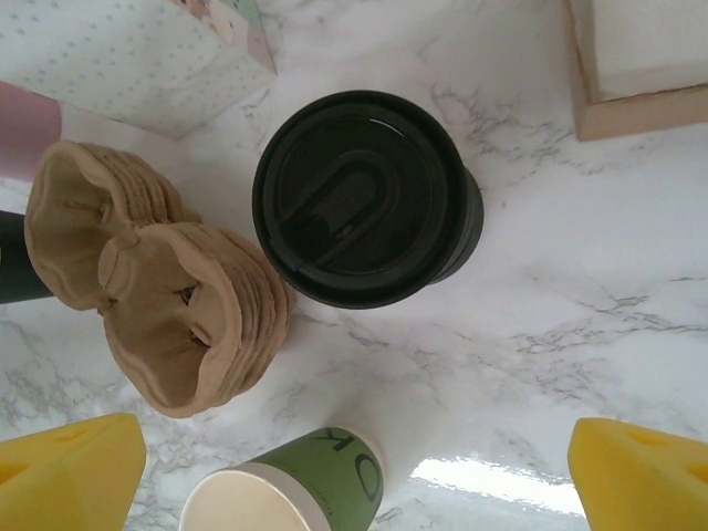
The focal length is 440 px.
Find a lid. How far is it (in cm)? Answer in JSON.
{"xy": [360, 185], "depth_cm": 16.5}
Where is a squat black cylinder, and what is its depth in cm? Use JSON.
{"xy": [20, 284], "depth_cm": 34.0}
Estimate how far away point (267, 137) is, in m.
0.329
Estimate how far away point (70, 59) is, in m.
0.247
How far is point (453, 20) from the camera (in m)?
0.269
